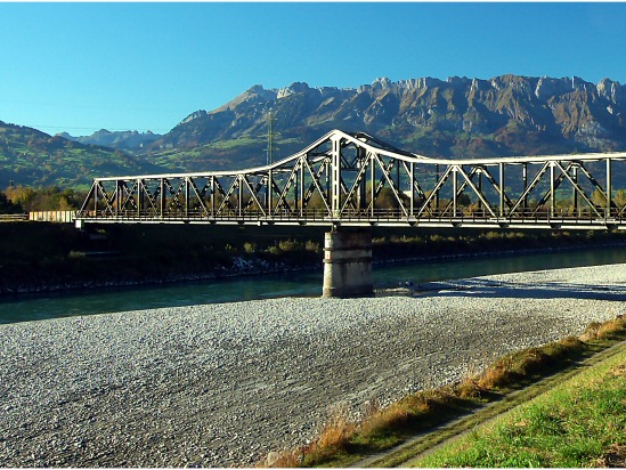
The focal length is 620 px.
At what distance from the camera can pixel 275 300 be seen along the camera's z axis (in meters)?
48.7

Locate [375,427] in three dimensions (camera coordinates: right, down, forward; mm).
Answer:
(1549, 4703, 15064)

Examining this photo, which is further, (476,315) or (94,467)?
(476,315)

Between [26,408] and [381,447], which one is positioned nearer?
[381,447]

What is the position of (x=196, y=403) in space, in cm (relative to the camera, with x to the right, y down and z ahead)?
(-366, 541, 2059)

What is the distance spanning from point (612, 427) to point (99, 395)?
17054mm

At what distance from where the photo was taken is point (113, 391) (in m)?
22.4

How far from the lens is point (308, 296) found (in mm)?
53503

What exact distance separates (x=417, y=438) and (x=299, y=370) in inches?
408

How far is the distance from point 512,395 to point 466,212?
4012cm

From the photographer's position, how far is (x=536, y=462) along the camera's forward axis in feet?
32.0

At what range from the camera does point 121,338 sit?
109ft

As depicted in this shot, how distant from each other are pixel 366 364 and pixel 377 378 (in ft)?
7.59

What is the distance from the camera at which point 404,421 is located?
606 inches

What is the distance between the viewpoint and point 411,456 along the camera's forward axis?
1317cm

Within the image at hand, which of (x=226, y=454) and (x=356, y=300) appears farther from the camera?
(x=356, y=300)

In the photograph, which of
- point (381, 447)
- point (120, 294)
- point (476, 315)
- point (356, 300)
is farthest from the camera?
point (120, 294)

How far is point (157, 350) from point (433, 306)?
1918cm

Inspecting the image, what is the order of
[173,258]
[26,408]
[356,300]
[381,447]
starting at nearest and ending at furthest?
1. [381,447]
2. [26,408]
3. [356,300]
4. [173,258]

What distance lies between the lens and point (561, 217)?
39.2m

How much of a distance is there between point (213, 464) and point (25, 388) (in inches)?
441

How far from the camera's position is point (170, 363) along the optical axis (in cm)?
2655

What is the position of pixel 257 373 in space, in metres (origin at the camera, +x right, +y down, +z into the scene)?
(-2.07, 5.29, 24.15)
